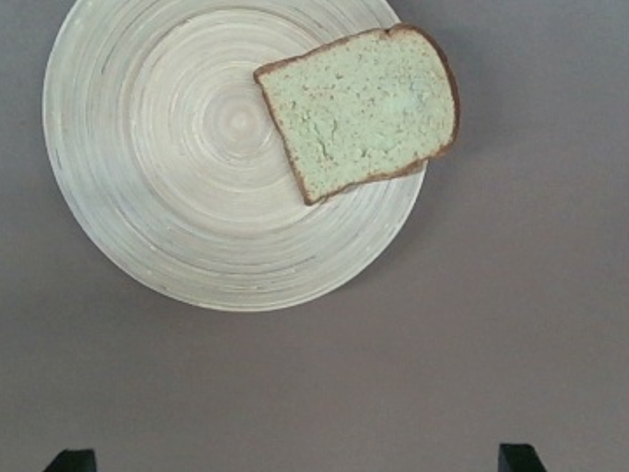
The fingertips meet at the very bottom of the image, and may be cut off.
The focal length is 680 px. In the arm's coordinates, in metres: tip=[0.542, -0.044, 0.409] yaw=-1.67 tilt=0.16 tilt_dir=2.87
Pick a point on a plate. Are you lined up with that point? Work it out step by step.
Plate: pixel (166, 152)
Going straight down, the gripper lands at: (344, 165)
Gap right in the picture ≈ -0.147 m
Gap up in the picture ≈ 0.006 m
Picture right, in the arm's axes = (cos(yaw), sin(yaw)) = (cos(-1.67), sin(-1.67)) = (-0.099, -0.995)
Picture up, in the arm's axes = (-sin(yaw), cos(yaw)) = (0.995, -0.099)
Move = gap right · picture right + gap up · picture up = -0.147 · (-0.099, -0.995) + 0.006 · (0.995, -0.099) = (0.021, 0.146) m
New position = tip + move = (0.542, -0.044) + (0.021, 0.146) = (0.563, 0.102) m
Length of the move = √(0.021² + 0.146²) = 0.148 m
Lined up (within 0.02 m)? 0.148 ≥ 0.02, so no
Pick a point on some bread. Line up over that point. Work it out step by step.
Bread: pixel (364, 107)
Going straight down, the gripper lands at: (344, 165)
Gap right in the picture ≈ 0.016 m
Gap up in the picture ≈ 0.046 m
Picture right, in the arm's axes = (cos(yaw), sin(yaw)) = (cos(-1.67), sin(-1.67)) = (-0.099, -0.995)
Picture up, in the arm's axes = (-sin(yaw), cos(yaw)) = (0.995, -0.099)
Move = gap right · picture right + gap up · picture up = 0.016 · (-0.099, -0.995) + 0.046 · (0.995, -0.099) = (0.044, -0.020) m
New position = tip + move = (0.542, -0.044) + (0.044, -0.020) = (0.586, -0.064) m
Length of the move = √(0.044² + (-0.020)²) = 0.048 m
Already lined up (within 0.02 m)? 0.048 ≥ 0.02, so no
